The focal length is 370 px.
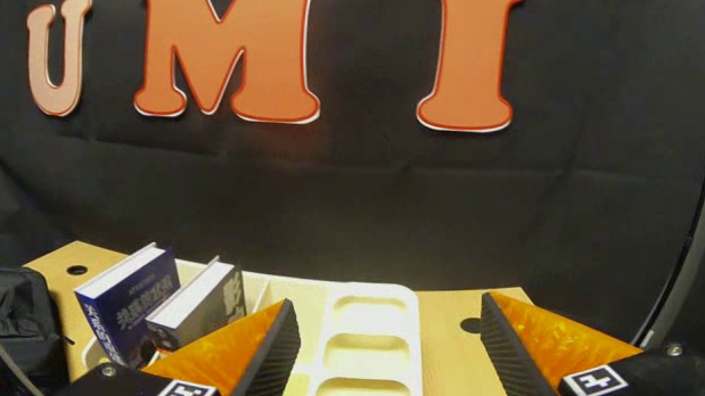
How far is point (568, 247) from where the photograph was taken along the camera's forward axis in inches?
24.61

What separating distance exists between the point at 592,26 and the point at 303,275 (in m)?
0.74

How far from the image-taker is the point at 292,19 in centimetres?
49.2

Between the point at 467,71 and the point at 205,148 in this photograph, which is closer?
the point at 467,71

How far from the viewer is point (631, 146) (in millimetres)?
530

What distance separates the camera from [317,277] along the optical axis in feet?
2.28

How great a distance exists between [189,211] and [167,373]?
0.62 meters

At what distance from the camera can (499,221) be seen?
24.15 inches

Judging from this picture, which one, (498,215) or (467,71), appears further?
(498,215)

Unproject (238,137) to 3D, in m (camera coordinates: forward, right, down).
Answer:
(0.582, -0.191, -0.110)

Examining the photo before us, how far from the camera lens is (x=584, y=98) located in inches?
20.03

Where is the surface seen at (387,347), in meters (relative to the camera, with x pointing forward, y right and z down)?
(0.329, 0.031, 0.167)

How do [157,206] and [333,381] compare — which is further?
[157,206]

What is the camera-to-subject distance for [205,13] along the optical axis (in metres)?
0.49

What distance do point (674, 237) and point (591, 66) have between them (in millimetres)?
502

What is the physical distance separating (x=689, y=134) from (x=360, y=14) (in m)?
0.71

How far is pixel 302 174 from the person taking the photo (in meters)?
0.60

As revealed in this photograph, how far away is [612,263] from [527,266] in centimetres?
20.8

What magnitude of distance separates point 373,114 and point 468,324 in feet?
1.42

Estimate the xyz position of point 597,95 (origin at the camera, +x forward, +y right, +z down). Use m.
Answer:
(0.504, 0.423, -0.185)

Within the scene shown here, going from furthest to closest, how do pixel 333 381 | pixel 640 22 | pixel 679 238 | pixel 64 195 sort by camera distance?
pixel 64 195
pixel 679 238
pixel 640 22
pixel 333 381

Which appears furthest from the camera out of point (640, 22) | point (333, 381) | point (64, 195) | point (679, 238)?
point (64, 195)

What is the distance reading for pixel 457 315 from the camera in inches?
23.96
